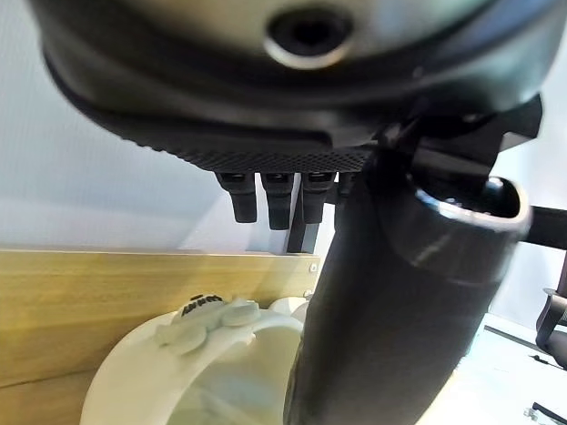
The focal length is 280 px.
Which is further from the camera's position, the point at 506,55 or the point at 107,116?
the point at 107,116

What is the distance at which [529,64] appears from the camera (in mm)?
45

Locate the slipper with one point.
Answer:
(202,373)

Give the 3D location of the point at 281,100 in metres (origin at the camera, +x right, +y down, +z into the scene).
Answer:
(0.000, -0.022, 0.055)

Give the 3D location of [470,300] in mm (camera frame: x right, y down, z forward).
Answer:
(36, 17, 51)

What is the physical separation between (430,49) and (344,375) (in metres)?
0.069

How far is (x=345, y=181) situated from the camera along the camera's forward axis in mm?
143

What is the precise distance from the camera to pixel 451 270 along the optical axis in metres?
0.049

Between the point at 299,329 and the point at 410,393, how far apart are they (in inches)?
4.62

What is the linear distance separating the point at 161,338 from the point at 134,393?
0.027 m

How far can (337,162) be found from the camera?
0.081 meters

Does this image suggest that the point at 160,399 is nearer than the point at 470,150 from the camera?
No

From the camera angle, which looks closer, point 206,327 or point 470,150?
point 470,150

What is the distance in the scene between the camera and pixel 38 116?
204 millimetres

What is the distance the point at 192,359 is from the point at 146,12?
5.86 inches

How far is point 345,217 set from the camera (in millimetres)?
61

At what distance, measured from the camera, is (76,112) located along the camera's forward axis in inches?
8.54

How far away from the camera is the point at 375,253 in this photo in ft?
0.174
